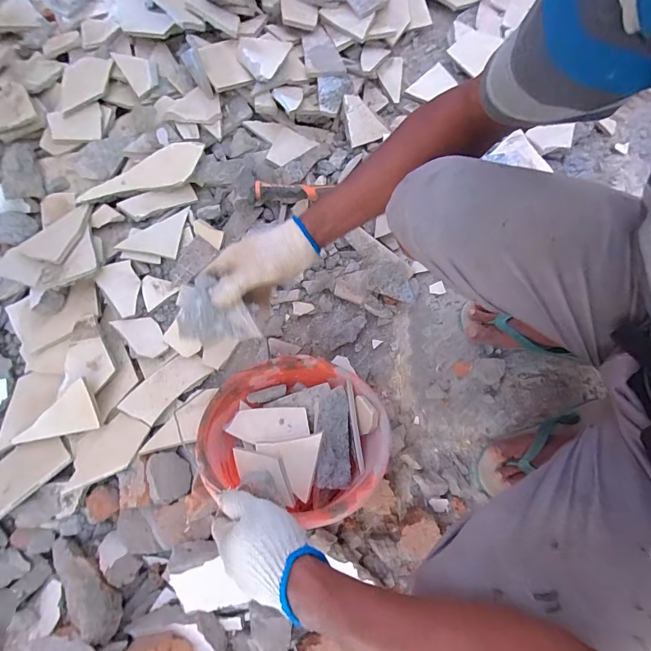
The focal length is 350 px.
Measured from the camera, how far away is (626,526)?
315 mm

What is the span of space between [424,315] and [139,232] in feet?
1.825

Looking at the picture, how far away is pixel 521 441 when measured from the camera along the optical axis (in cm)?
60.9

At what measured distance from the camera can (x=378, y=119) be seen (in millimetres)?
776

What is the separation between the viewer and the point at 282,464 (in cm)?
46.9

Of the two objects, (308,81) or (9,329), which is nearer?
(9,329)

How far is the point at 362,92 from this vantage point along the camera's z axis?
782 millimetres

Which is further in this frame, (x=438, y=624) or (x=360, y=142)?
(x=360, y=142)

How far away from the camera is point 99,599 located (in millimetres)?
477

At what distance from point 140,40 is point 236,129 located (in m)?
0.216

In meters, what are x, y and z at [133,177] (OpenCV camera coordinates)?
(-0.342, -0.263, 0.631)

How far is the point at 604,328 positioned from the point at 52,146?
0.896 m

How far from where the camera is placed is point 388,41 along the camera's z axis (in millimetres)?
812

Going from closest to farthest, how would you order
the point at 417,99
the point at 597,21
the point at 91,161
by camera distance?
the point at 597,21
the point at 91,161
the point at 417,99

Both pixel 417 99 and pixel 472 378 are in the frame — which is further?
pixel 417 99

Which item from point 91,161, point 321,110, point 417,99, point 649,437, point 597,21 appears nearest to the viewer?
point 597,21

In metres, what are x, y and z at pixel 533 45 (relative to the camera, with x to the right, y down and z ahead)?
(0.170, -0.229, 0.290)

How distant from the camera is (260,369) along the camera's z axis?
534 millimetres

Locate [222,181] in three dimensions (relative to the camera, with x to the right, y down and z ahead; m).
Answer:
(-0.206, -0.287, 0.706)

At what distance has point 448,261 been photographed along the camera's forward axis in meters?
0.368

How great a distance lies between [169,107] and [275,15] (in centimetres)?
35.6

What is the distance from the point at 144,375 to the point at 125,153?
15.94 inches

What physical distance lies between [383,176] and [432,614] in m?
0.433
